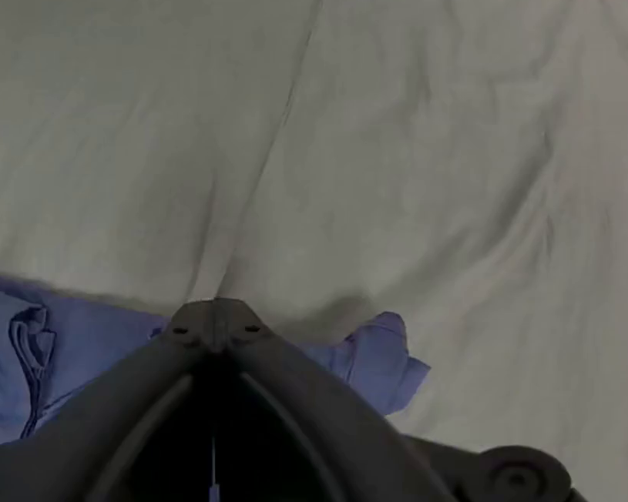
- Say the depth of point [361, 356]. (Unit: mm) Number only.
= 243
- What depth does the camera see point [233, 247] at (mm)? Number only.
= 301
- Let me know the depth of point [537, 434]. (Unit: mm) Number only.
= 252
